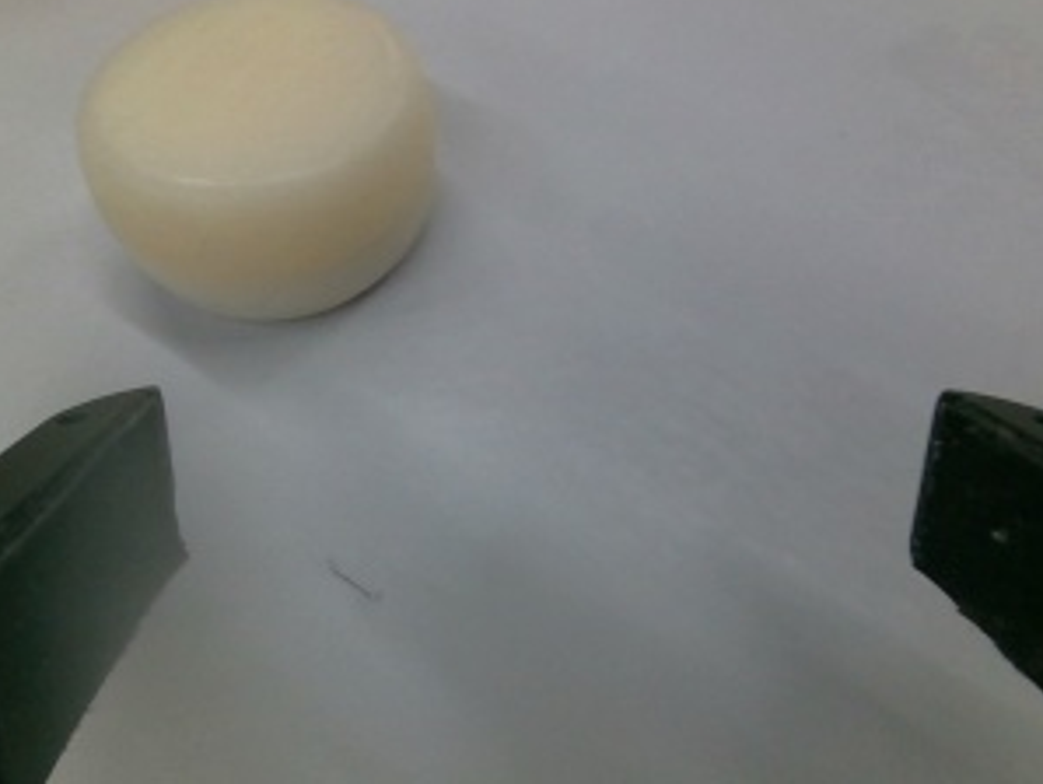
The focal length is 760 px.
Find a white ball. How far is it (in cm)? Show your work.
Pixel: (257, 120)
Endpoints: (82, 154), (432, 154)
Size in the image = 432 - 82 = 350 px
Actual size ~ 6.3 cm
Distance = focal length * actual size / size in the image = 760 * 6.3 / 350 = 13.7 cm
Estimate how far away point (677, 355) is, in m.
0.15
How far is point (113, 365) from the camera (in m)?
0.15
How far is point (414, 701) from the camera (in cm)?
11.9
